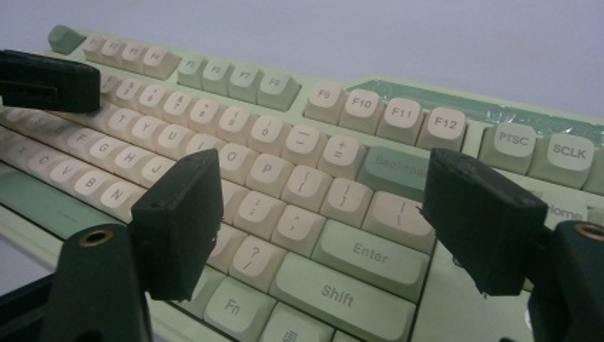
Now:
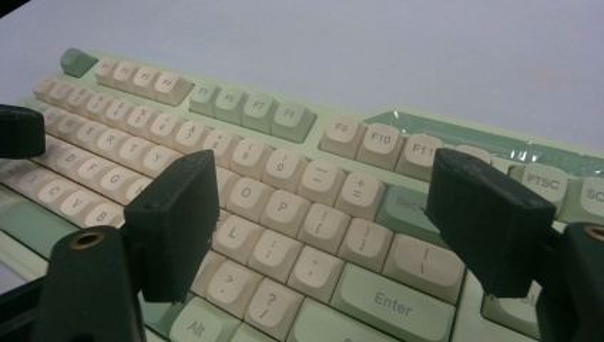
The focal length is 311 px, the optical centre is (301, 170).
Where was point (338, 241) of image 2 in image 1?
[320, 199]
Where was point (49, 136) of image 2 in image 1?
[37, 109]
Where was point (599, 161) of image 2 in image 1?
[568, 122]
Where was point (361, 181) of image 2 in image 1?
[342, 143]
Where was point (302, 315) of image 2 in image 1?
[284, 267]
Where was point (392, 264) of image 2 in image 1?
[371, 218]
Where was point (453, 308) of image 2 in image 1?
[427, 256]
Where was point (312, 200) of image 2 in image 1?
[295, 162]
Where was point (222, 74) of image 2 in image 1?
[211, 53]
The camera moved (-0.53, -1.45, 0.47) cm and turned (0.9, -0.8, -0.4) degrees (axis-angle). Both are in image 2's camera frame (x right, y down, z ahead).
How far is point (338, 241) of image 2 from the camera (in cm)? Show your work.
Match in image 1: (320, 199)
Lens distortion: small
Corrected for the turn = (320, 199) rotated by (-0.9, 0.8, 0.4) degrees = (324, 204)
Disparity in y = 204 − 241 = -37 px
Pixels from centre = 204 − 170 = 34 px
Depth = (focal length × move down − pixels from centre × move ahead) / disparity = (311 × (-1.45) − 34 × 0.47) / (-37) = (-450.95 − 15.98) / (-37) = -466.93 / (-37) = 12.6 cm
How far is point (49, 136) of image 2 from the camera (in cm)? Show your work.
Match in image 1: (37, 109)
Lens distortion: small
Corrected for the turn = (37, 109) rotated by (-0.9, 0.8, 0.4) degrees = (46, 113)
Disparity in y = 113 − 136 = -23 px
Pixels from centre = 113 − 170 = -57 px
Depth = (focal length × move down − pixels from centre × move ahead) / disparity = (311 × (-1.45) − (-57) × 0.47) / (-23) = (-450.95 − (-26.79)) / (-23) = -424.16 / (-23) = 18.4 cm
